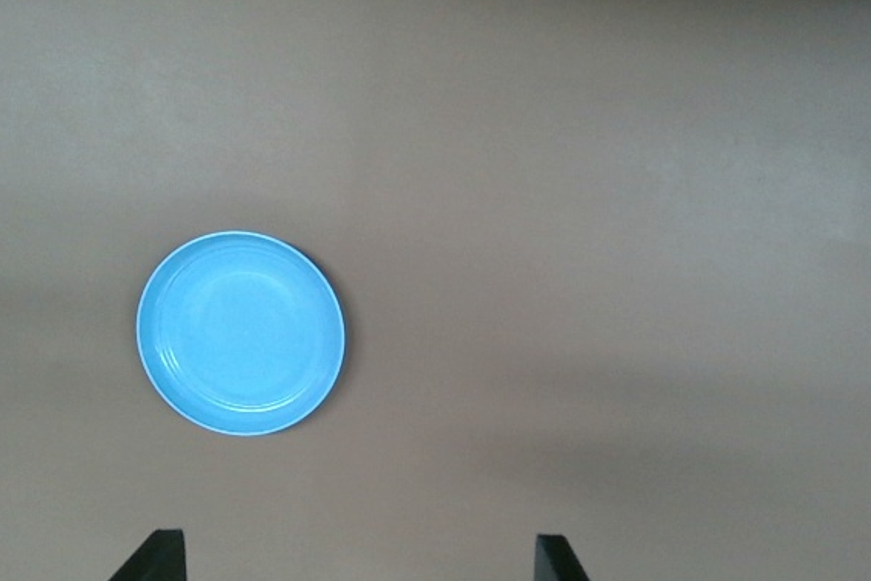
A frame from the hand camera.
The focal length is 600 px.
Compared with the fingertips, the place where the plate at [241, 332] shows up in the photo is higher.
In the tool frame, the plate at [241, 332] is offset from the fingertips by 144 mm to the left, 7 mm up and 420 mm forward.
